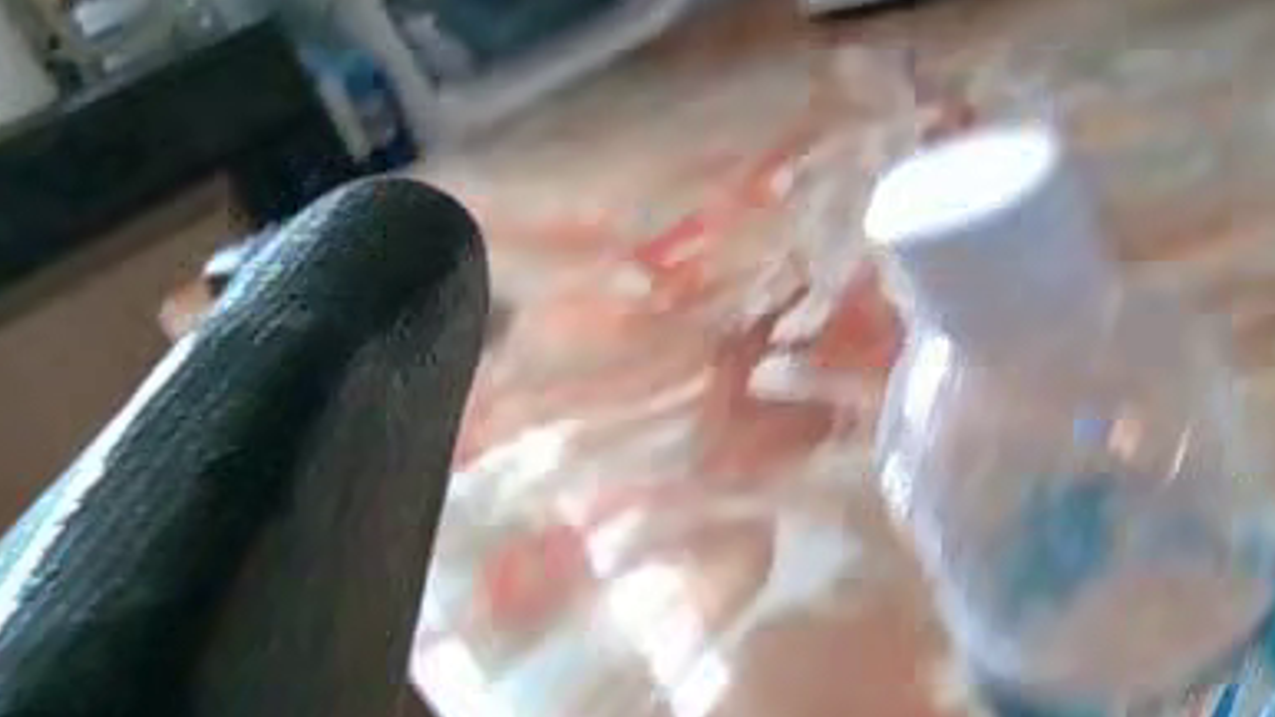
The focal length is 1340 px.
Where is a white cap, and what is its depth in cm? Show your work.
Position in the image: (989, 242)
Opposite edges: (894, 276), (1089, 195)
Apparent size = sqrt((1089 - 894)^2 + (276 - 195)^2) = 211 px
Actual size ≈ 3.0 cm
Distance from the camera = focal length * actual size / apparent size = 1340 * 3.0 / 211 = 19.1 cm
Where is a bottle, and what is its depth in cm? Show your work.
Position in the image: (1061, 474)
Opposite edges: (947, 613), (1244, 486)
Apparent size = sqrt((1244 - 947)^2 + (613 - 486)^2) = 323 px
Actual size ≈ 4.9 cm
Distance from the camera = focal length * actual size / apparent size = 1340 * 4.9 / 323 = 20.3 cm
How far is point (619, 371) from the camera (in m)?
0.504
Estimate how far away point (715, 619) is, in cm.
35.2
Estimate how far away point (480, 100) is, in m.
1.051
